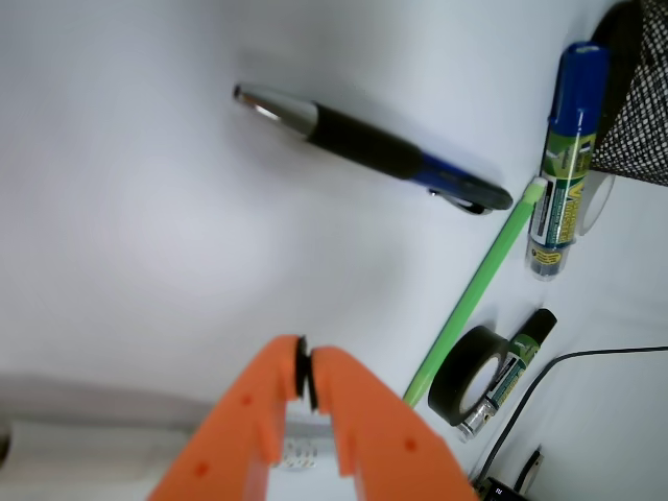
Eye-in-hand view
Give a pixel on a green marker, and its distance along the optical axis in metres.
<511, 371>, 0.27 metres

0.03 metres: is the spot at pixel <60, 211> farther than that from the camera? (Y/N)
Y.

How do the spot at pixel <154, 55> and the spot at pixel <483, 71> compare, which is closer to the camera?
The spot at pixel <154, 55>.

